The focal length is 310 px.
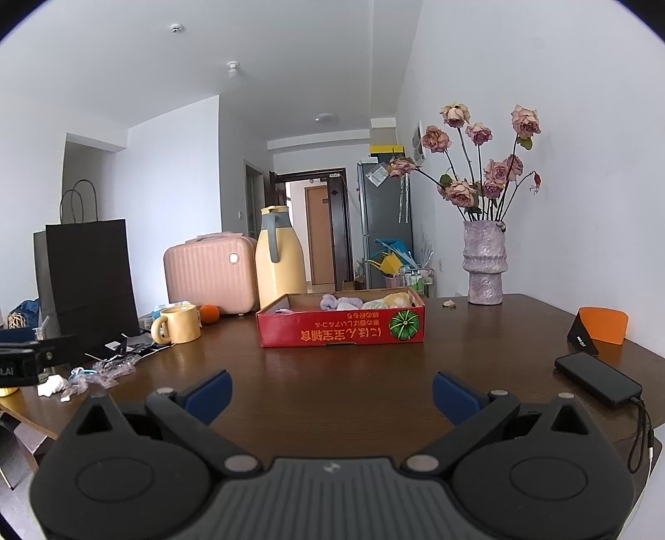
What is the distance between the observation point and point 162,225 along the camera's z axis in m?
3.001

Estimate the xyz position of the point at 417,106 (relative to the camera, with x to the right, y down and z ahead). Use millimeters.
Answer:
(705, -1647, 2178)

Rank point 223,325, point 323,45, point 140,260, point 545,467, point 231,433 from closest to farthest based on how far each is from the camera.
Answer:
1. point 545,467
2. point 231,433
3. point 223,325
4. point 323,45
5. point 140,260

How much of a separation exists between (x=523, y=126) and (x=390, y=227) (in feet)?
9.264

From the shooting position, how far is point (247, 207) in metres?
3.702

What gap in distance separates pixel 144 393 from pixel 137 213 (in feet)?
11.407

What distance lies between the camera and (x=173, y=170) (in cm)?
287.2

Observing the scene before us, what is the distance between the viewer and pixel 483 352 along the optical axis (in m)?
0.493

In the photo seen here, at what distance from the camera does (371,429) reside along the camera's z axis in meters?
0.319

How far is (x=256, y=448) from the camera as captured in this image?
0.959 feet

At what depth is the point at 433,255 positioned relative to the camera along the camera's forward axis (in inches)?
94.29

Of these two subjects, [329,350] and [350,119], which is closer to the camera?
[329,350]

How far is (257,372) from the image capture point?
49.1 centimetres

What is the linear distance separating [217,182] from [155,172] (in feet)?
2.833

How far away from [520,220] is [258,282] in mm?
888

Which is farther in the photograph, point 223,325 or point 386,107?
point 386,107

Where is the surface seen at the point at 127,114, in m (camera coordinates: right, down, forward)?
(-2.381, -2.143, 2.474)

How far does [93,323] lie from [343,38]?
2704 mm

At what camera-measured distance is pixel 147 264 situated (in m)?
3.106

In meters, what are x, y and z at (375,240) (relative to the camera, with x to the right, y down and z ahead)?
(0.455, -0.659, 3.366)

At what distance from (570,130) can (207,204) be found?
10.263ft

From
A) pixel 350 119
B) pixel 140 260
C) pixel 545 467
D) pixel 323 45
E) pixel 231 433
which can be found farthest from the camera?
pixel 350 119

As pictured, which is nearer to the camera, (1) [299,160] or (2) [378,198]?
(2) [378,198]
